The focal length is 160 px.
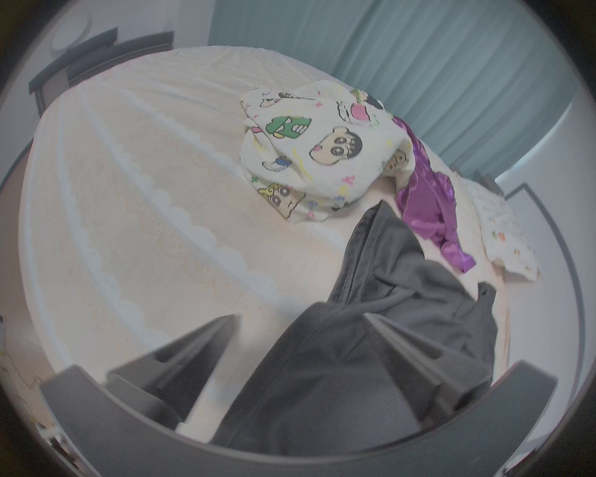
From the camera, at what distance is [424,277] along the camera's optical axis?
171 millimetres

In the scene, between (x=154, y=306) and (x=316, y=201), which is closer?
(x=154, y=306)

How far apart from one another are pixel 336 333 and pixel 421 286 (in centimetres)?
13.4

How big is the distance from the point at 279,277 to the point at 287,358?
6.1cm

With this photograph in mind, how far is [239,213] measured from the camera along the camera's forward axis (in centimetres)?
13.5

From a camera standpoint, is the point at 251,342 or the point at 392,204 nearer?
the point at 251,342

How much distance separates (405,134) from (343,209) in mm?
116

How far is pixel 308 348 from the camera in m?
0.10

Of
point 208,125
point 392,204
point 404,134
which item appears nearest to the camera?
point 404,134

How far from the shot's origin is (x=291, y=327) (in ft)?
0.35

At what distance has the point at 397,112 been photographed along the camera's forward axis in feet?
3.21

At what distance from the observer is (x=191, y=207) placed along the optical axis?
12.1cm

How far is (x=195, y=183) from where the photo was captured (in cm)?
13.1

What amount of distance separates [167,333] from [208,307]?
3.5cm

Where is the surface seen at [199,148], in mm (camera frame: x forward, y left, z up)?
(149, 110, 101)

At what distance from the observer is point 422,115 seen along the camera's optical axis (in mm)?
880

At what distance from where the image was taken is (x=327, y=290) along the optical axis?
0.13 metres

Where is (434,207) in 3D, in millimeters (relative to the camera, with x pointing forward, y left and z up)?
(203, -214, 49)

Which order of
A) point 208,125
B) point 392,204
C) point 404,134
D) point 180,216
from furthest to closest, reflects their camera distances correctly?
point 392,204
point 208,125
point 404,134
point 180,216

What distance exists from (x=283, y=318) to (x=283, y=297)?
0.02 metres

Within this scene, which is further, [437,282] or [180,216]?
[437,282]

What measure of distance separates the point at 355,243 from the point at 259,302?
10.3 cm

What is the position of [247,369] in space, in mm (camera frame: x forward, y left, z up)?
(88, 34, -89)
